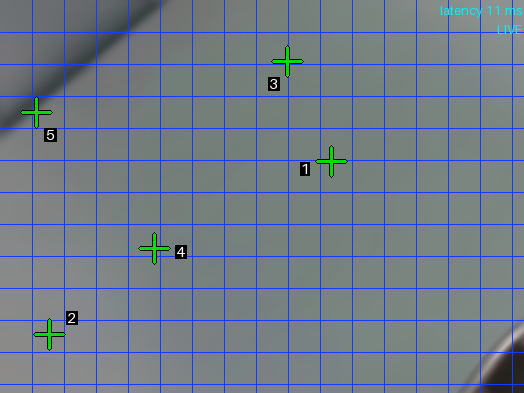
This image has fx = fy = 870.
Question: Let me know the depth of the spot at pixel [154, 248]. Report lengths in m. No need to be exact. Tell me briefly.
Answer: The depth of the spot at pixel [154, 248] is 0.34 m.

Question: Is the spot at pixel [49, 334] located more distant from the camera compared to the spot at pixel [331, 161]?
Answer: no

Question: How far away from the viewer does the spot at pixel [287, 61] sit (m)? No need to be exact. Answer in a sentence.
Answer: The z-distance from the camera to the spot at pixel [287, 61] is 0.41 m.

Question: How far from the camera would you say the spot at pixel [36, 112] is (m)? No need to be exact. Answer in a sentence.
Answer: Seen from the camera, the spot at pixel [36, 112] lies at a depth of 0.38 m.

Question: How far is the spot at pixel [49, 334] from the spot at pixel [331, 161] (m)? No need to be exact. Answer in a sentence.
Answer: The Euclidean distance from the spot at pixel [49, 334] to the spot at pixel [331, 161] measures 0.14 m.

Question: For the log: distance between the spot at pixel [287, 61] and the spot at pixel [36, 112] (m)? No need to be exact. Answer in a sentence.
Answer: The actual distance between the spot at pixel [287, 61] and the spot at pixel [36, 112] is close to 0.12 m.

